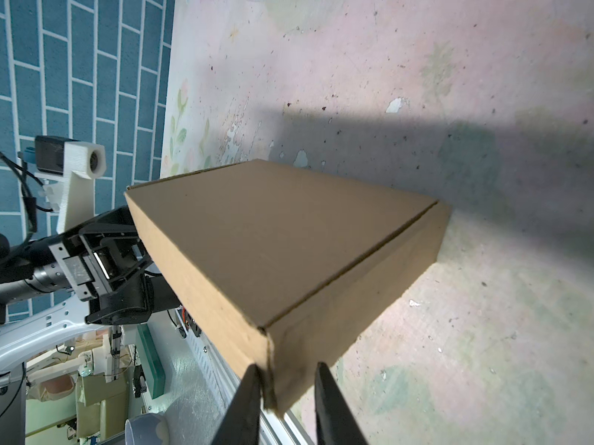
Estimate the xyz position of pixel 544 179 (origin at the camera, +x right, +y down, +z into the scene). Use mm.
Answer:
(130, -21, 139)

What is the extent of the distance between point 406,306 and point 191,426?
520mm

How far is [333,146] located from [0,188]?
2.264 ft

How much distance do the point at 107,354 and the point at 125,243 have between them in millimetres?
1244

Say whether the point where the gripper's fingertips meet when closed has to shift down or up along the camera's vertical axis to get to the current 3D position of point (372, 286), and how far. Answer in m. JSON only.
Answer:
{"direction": "up", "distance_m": 0.028}

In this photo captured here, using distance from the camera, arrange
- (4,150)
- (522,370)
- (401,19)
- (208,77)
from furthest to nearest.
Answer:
1. (4,150)
2. (208,77)
3. (401,19)
4. (522,370)

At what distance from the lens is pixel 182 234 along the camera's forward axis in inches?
4.89

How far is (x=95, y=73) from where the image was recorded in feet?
1.73

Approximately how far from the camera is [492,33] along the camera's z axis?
157mm

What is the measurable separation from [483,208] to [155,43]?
720 mm

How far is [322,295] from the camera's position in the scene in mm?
87

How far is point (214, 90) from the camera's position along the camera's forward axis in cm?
40.7

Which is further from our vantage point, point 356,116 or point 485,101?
point 356,116

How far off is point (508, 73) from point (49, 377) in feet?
4.87

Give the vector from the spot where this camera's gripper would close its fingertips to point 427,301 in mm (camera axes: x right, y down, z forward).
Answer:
(96, -2, 86)

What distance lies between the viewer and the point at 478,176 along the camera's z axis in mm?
160

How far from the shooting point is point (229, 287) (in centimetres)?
9.0

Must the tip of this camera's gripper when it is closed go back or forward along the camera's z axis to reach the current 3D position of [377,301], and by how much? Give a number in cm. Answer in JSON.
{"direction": "forward", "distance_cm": 2.9}

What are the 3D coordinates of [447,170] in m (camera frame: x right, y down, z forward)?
(0.098, -0.032, 0.171)

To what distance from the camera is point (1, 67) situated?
443mm

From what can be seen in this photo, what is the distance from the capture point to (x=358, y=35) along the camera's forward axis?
220mm

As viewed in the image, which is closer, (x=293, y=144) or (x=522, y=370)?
(x=522, y=370)

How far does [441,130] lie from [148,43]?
674 millimetres

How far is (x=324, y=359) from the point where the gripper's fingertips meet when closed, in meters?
0.02

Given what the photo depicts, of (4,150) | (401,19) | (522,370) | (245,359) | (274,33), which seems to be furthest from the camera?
(4,150)

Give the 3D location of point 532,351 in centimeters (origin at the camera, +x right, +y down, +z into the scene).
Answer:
(12.8, 6.6, 14.1)

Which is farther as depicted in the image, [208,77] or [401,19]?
[208,77]
